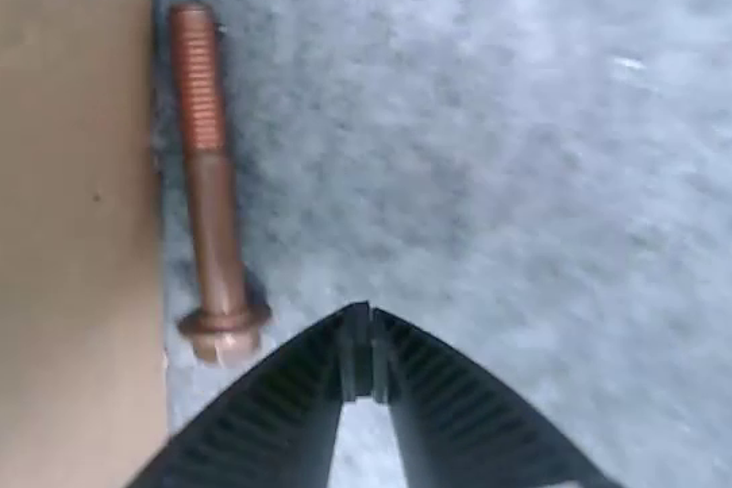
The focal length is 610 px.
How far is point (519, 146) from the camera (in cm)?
12.7
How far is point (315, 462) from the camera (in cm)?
9.7
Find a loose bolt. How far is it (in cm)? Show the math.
Location: (207, 184)
Endpoints: (214, 18), (226, 358)
Apparent span = sqrt((226 - 214)^2 + (358 - 18)^2) = 340 px
Actual span ≈ 7.2 cm
Depth = focal length * actual span / apparent span = 610 * 7.2 / 340 = 12.9 cm
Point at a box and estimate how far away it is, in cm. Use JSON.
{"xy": [60, 230], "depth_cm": 10.3}
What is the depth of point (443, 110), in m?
0.126
